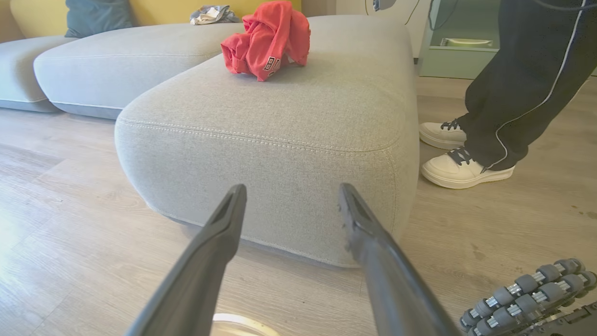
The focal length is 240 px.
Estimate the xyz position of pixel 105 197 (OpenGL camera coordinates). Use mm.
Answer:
(-628, -96, -750)

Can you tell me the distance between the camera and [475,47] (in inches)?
49.36

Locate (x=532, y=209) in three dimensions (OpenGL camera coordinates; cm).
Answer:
(64.1, -11.4, -61.7)

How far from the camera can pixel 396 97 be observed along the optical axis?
381 mm

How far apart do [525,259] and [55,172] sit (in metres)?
1.504

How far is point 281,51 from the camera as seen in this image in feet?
1.195

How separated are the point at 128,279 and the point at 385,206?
590 millimetres

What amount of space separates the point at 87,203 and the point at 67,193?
116mm

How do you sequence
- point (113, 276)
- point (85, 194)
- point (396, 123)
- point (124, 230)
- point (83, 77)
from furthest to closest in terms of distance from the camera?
point (83, 77), point (85, 194), point (124, 230), point (113, 276), point (396, 123)

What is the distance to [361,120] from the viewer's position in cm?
32.4

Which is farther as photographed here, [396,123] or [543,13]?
[543,13]

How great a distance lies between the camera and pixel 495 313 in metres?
0.308

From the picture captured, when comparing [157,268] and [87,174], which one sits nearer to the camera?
[157,268]

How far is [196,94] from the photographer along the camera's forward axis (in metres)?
0.409

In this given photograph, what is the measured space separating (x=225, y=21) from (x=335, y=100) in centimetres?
94.6

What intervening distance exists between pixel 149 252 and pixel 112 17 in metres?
1.341

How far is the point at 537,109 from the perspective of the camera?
0.503 metres

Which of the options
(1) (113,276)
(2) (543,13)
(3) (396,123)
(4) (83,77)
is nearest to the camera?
(3) (396,123)

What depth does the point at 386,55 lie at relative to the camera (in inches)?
19.90

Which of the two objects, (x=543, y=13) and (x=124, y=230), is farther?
(x=124, y=230)

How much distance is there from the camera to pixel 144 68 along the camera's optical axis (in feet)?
2.728

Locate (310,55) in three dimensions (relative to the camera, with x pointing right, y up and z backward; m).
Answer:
(0.025, 0.244, -0.503)

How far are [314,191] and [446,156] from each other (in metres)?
0.584
